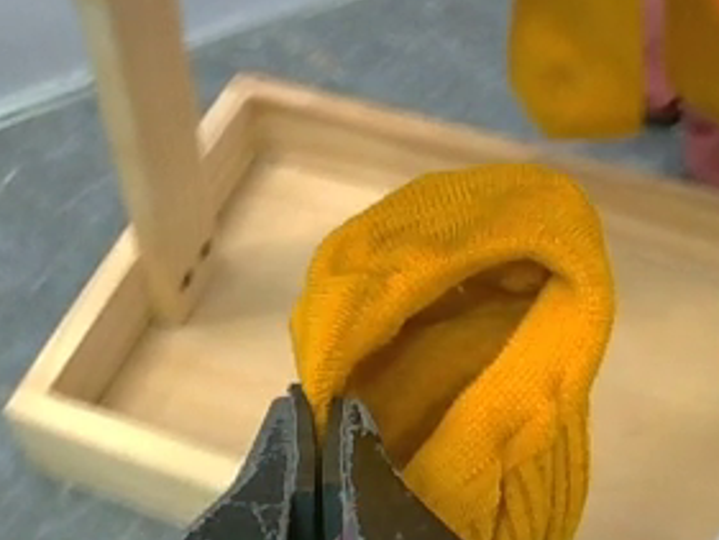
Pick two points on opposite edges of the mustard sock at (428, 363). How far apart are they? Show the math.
Real size ≈ 4.5 cm
Opposite edges: (296, 343), (589, 388)
Size in the image = √((589 − 296)² + (388 − 343)²) = 296 px
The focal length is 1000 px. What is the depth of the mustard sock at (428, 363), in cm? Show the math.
Distance from the camera = focal length × real size ÷ size in the image = 1000 × 4.5 ÷ 296 = 15.2 cm
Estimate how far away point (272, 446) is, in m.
0.12
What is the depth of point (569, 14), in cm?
41.2
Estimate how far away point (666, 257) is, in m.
0.54
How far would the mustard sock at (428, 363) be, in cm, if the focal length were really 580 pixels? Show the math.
Distance from the camera = focal length × real size ÷ size in the image = 580 × 4.5 ÷ 296 = 8.8 cm
